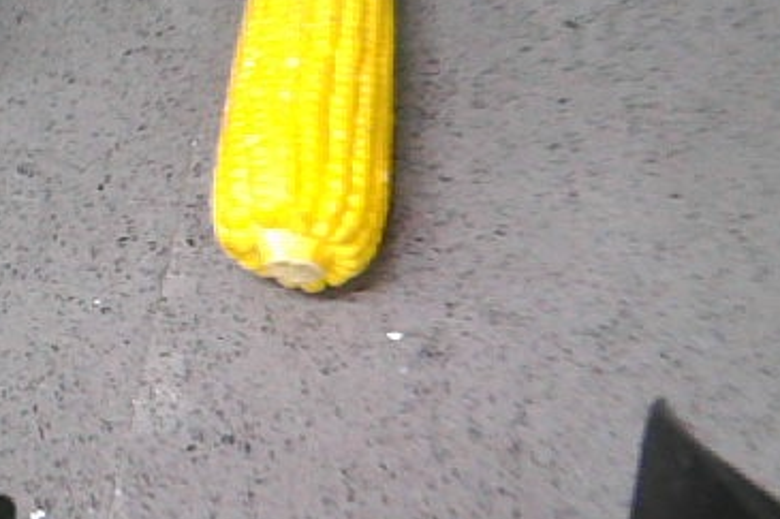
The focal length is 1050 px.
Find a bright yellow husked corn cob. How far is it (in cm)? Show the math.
Position in the image: (304, 154)
Edges: (235, 53), (393, 69)
Apparent size = sqrt((393 - 235)**2 + (69 - 53)**2) = 159 px
True size ~ 4.9 cm
Distance from the camera = focal length * true size / apparent size = 1050 * 4.9 / 159 = 32.4 cm
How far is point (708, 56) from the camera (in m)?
0.36
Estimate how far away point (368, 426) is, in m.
0.30
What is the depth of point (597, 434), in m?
0.29
